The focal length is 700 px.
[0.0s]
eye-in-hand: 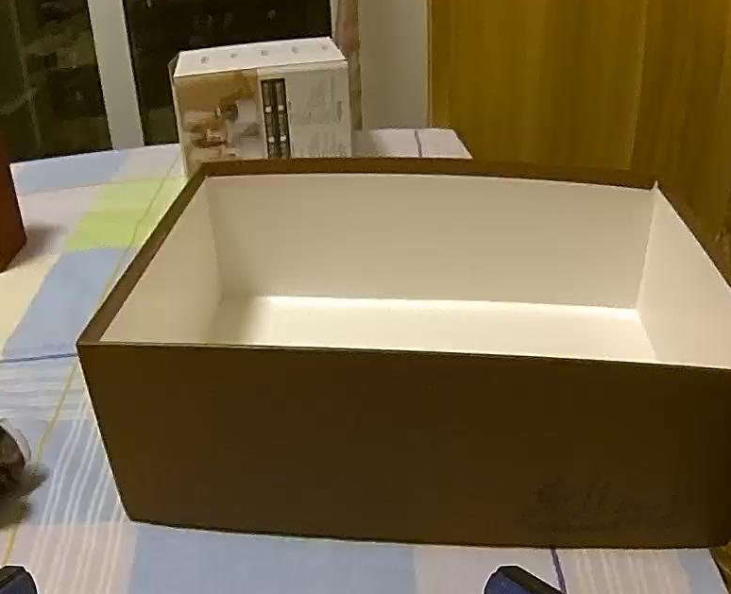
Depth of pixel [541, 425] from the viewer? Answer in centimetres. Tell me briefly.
Around 31.5 cm.
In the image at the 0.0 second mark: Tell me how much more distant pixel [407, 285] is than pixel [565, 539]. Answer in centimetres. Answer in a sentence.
It's 21.3 cm deeper.
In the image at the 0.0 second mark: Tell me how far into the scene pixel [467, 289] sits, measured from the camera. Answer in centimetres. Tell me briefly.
56.3 cm, roughly.
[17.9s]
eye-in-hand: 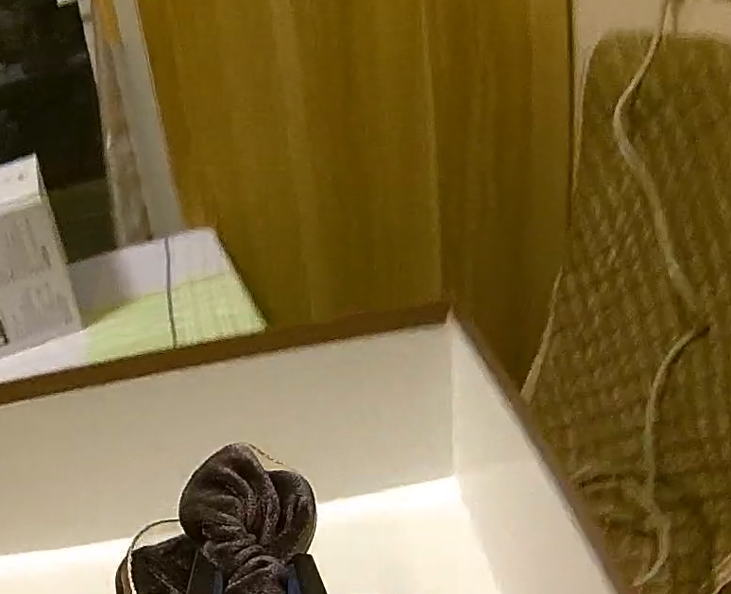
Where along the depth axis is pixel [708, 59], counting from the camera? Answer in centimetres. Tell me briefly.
Maybe 59.5 cm.
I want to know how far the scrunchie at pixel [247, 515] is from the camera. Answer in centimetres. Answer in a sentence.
The depth is 13.8 cm.
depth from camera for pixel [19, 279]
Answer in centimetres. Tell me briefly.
About 55.2 cm.
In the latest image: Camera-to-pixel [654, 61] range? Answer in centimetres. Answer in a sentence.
The depth is 66.1 cm.
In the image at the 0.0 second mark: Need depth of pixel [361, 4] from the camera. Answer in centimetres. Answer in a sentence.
The camera is 154.1 cm from pixel [361, 4].
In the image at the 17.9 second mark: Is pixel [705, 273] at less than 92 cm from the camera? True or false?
true
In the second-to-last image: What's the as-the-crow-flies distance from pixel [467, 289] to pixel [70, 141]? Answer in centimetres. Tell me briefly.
Looks like 181.6 cm.
